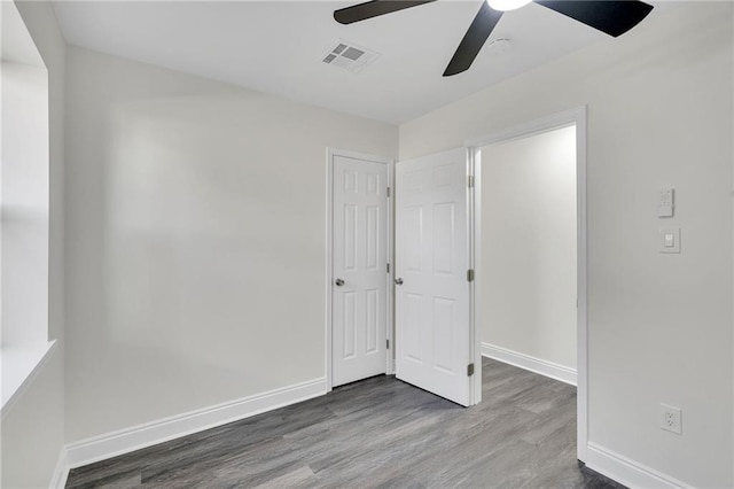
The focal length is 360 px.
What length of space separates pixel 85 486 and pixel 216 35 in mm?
2545

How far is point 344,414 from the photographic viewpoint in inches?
106

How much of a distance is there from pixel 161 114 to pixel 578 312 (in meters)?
2.91

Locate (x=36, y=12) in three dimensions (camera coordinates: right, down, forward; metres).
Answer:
(-1.38, -0.97, 1.50)

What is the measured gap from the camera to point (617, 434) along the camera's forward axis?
1976mm

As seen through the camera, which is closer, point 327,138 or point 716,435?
point 716,435

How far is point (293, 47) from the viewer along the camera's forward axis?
2.14 m

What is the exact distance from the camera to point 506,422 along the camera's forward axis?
8.43 ft

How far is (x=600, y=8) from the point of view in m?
1.29

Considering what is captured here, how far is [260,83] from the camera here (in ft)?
8.59

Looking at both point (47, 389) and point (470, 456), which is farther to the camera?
point (470, 456)

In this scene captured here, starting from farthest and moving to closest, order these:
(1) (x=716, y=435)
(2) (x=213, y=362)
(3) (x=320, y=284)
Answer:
(3) (x=320, y=284)
(2) (x=213, y=362)
(1) (x=716, y=435)

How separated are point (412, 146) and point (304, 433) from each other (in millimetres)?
2584

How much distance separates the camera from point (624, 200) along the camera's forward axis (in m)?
1.95

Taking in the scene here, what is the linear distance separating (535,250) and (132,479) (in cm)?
367

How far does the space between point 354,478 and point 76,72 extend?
9.23 ft

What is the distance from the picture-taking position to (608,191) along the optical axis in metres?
2.02

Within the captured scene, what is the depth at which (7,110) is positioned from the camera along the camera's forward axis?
1.60m

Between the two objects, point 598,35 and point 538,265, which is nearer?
point 598,35

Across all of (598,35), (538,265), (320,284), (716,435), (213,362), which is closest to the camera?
(716,435)

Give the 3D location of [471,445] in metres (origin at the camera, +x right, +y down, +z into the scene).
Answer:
(0.67, 1.29, 2.29)

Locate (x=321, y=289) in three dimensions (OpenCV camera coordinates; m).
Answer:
(-0.39, 0.39, 3.07)

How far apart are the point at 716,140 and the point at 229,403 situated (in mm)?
3213
